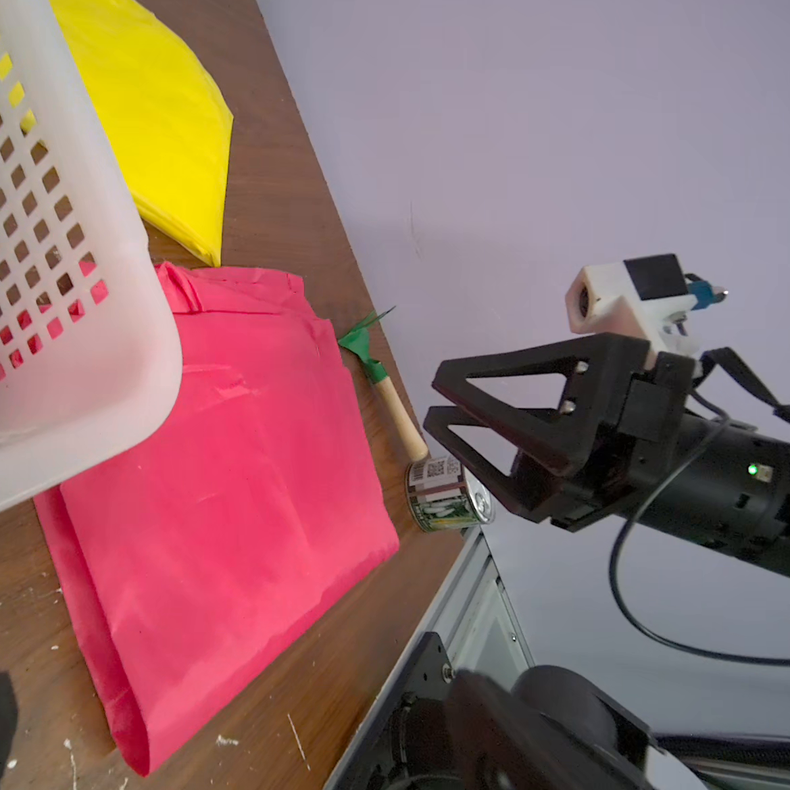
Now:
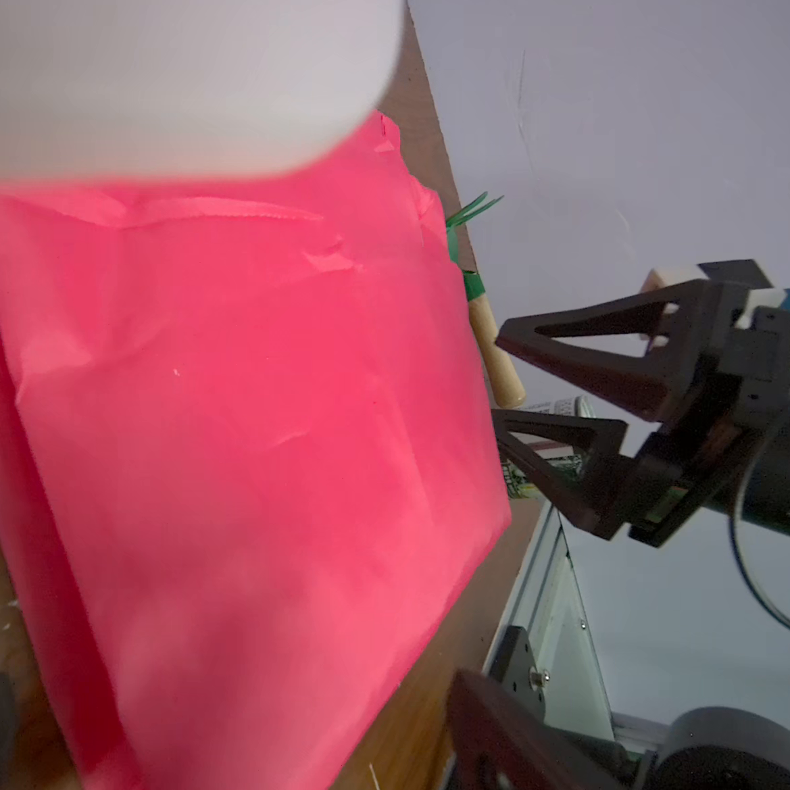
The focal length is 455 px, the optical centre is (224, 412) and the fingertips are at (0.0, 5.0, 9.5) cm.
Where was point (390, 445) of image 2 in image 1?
[277, 498]
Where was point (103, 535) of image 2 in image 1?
[104, 552]
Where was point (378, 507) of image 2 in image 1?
[267, 536]
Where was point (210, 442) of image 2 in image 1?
[157, 501]
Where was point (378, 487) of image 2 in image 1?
[266, 524]
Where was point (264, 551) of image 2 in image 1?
[191, 562]
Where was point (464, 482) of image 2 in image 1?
[336, 520]
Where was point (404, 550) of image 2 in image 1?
[287, 562]
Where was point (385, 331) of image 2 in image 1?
[266, 426]
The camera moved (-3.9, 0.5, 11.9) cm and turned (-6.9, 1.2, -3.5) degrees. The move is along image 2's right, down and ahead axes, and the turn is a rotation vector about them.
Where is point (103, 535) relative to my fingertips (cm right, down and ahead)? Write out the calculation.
Match in image 1: (104, 552)
Lens distortion: small, but non-square pixels can throw off triangulation
Estimated depth ≈ 11.2 cm
Right of the camera ≈ -3.0 cm
Down from the camera ≈ 2.8 cm
Offset = (right, down, depth) − fingertips = (-3.0, 2.8, 11.2) − (0.0, 5.0, 9.5) = (-3.0, -2.2, 1.7) cm
Between the fingers? no
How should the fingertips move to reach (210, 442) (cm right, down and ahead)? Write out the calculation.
Match in image 1: (157, 501)
Lens distortion: small
Corrected for the turn = (157, 501) rotated by (6.9, -1.2, 3.5) degrees = (145, 441)
Disparity in x = 145 − 210 = -65 px
Pixels from centre = 145 − 224 = -79 px
Depth = (focal length × move right − pixels from centre × move ahead) ÷ disparity = (455 × (-3.9) − (-79) × 11.9) ÷ (-65) = (-1774.5 − (-940.1)) ÷ (-65) = -834.4 ÷ (-65) = 12.8 cm
Right of the camera = (x − centre x) × depth ÷ focal length = (210 − 224) × 12.8 ÷ 455 = -0.4 cm
Down from the camera = (y − centre y) × depth ÷ focal length = (442 − 412) × 12.8 ÷ 455 = 0.8 cm
Offset = (right, down, depth) − fingertips = (-0.4, 0.8, 12.8) − (0.0, 5.0, 9.5) = (-0.4, -4.2, 3.3) cm
Between the fingers? no
